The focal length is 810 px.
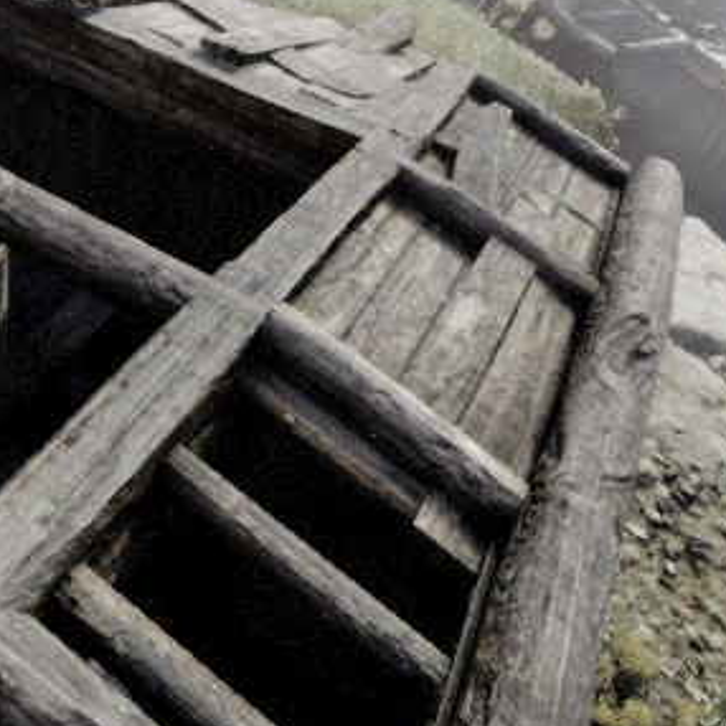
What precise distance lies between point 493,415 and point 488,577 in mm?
1044

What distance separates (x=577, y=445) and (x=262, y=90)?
3736mm

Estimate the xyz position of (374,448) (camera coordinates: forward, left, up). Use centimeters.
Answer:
(478, -4, -43)

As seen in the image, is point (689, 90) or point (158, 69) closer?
point (158, 69)

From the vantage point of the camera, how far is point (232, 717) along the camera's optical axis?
361 centimetres

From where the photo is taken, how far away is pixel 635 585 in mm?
9045

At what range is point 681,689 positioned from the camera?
8.41m

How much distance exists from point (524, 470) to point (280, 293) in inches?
69.9

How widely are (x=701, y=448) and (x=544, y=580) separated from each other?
297 inches

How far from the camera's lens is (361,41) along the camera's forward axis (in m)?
8.53

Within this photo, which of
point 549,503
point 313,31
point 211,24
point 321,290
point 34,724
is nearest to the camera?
point 34,724

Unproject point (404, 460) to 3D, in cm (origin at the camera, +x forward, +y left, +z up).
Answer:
(476, -20, -49)

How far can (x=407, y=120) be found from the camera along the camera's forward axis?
6723mm

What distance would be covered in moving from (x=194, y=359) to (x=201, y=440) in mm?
489

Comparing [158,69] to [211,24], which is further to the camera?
[211,24]

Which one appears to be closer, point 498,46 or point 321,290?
point 321,290

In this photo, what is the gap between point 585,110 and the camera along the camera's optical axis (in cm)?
1996

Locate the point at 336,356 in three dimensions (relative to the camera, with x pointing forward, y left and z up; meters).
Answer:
(4.75, 0.17, 0.07)

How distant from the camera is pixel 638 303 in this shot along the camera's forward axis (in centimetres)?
592

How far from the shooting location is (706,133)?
25075mm

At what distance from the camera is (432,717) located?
4.04 meters

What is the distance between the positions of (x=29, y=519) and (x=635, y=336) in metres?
4.04

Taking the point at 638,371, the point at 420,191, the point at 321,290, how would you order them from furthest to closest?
the point at 420,191
the point at 638,371
the point at 321,290
